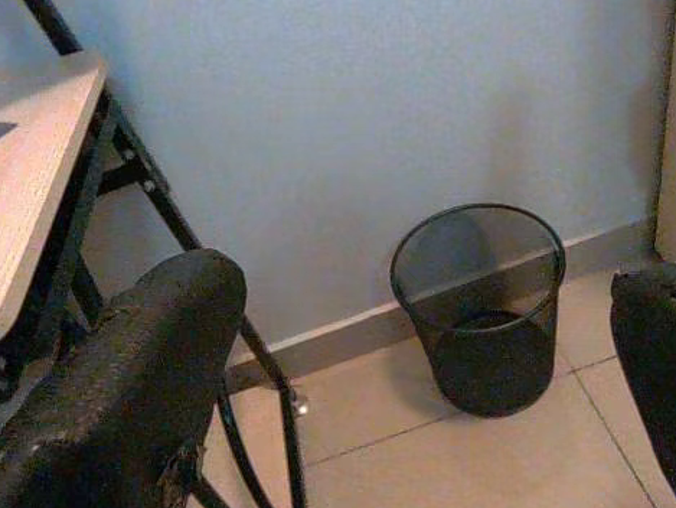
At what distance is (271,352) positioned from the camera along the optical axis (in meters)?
1.044

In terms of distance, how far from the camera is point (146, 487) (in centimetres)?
6.8

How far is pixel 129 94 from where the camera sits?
2.330ft

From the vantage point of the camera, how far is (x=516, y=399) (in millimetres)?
896

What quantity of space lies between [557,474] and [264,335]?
1.681 feet

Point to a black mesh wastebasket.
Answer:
(479, 309)

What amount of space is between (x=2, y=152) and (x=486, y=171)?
626mm

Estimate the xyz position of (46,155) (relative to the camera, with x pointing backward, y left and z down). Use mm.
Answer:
(-470, 224, -77)

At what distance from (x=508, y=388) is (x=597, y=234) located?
326 millimetres

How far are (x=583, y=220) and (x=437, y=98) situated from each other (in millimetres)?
365

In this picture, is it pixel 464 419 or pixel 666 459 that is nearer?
pixel 666 459

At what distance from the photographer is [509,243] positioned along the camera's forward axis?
94.7cm

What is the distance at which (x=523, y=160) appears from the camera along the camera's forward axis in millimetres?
870

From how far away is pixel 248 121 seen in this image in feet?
2.508

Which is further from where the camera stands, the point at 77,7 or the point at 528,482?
the point at 528,482

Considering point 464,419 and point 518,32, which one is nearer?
point 518,32

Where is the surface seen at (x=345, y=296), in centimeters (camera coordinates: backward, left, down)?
(-99.3, -1.4, 7.2)

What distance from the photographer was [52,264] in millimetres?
455
